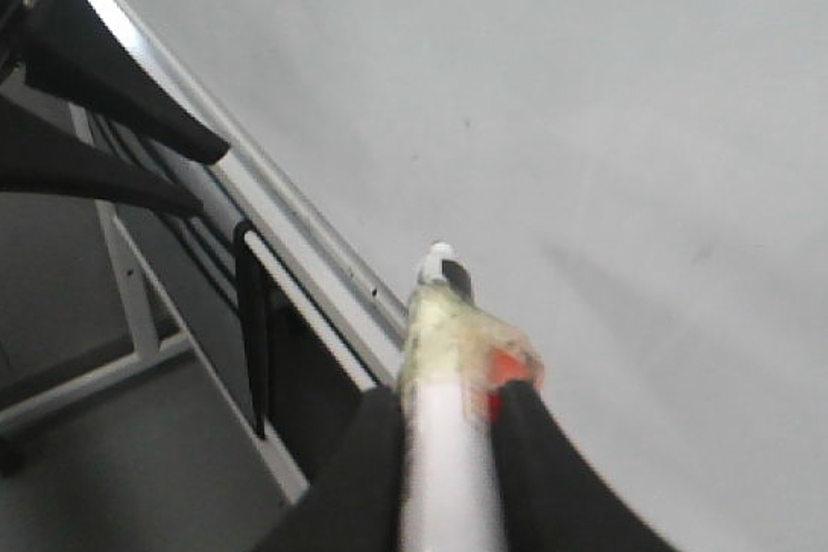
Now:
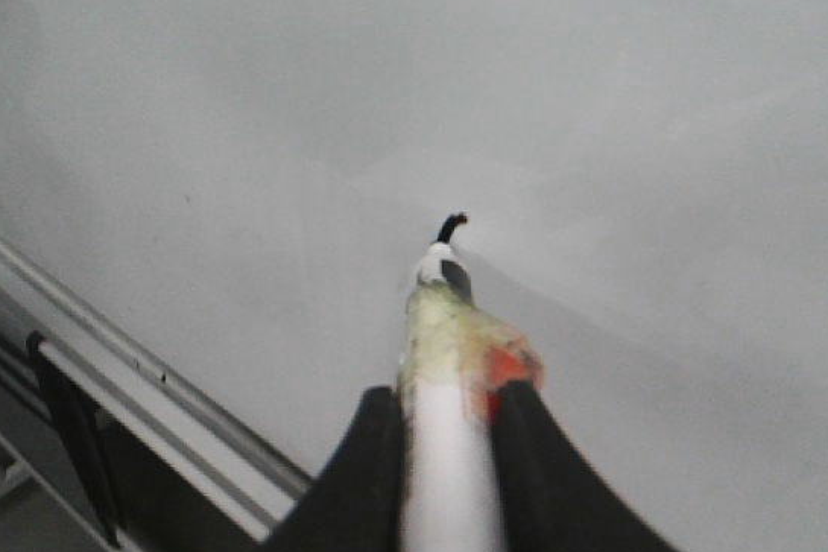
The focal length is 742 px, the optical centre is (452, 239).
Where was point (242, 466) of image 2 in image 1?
hidden
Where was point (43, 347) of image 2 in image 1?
[248, 236]
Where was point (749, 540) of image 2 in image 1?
out of view
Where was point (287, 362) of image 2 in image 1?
[526, 303]
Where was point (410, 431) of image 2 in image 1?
on the gripper
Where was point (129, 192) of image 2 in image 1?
[401, 104]
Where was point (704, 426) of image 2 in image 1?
out of view
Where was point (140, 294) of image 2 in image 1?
[376, 206]
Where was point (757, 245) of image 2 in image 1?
out of view
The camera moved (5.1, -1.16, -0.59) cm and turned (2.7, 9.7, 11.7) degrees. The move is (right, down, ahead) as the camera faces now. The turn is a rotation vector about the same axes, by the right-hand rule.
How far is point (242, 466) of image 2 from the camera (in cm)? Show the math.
Match in image 1: hidden, so can't triangulate
Depth ≈ 39.1 cm
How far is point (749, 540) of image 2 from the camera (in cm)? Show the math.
Match in image 1: out of view, so can't triangulate
Depth ≈ 18.4 cm
